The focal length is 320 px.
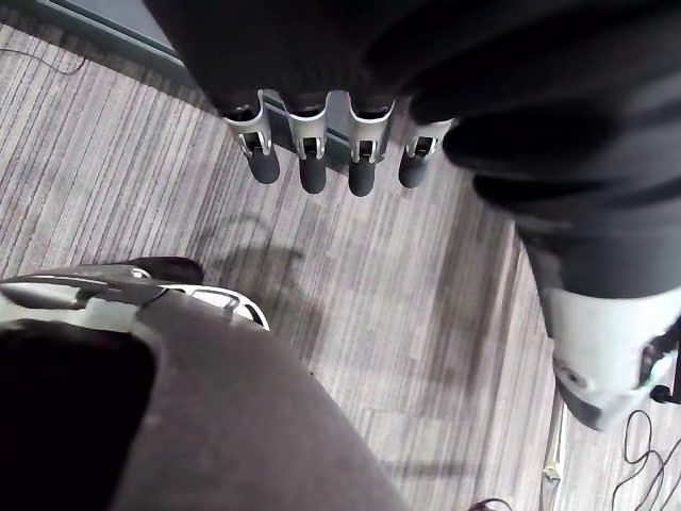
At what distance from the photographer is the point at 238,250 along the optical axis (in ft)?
1.868

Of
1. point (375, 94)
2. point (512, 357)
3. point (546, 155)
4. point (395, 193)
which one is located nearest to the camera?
point (546, 155)

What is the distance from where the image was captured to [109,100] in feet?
1.629

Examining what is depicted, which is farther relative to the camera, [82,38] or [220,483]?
[82,38]

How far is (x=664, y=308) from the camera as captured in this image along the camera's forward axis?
0.080m

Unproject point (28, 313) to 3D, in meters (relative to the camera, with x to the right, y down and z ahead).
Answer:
(-0.136, 0.020, 0.136)

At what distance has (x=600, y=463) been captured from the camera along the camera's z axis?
36.14 inches

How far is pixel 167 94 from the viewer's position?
52.8 cm

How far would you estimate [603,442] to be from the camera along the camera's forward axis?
0.922 m

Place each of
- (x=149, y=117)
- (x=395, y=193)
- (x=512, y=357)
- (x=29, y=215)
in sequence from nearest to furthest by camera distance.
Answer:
(x=29, y=215), (x=149, y=117), (x=395, y=193), (x=512, y=357)

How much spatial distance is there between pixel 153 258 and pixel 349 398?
0.439 meters

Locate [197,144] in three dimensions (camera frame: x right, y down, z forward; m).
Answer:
(-0.256, -0.205, 0.546)

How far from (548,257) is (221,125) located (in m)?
0.600

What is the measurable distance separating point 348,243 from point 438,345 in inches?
12.19

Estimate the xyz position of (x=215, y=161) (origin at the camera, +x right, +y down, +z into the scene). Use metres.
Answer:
(-0.230, -0.180, 0.557)

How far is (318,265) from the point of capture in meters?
0.622

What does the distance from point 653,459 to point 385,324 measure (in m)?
1.083

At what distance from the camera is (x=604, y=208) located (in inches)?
2.48

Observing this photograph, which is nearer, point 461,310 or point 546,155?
point 546,155

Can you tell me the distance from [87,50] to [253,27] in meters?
0.631

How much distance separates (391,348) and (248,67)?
0.650 meters

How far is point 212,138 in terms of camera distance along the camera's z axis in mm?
555

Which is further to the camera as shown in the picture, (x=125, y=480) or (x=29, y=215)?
(x=29, y=215)
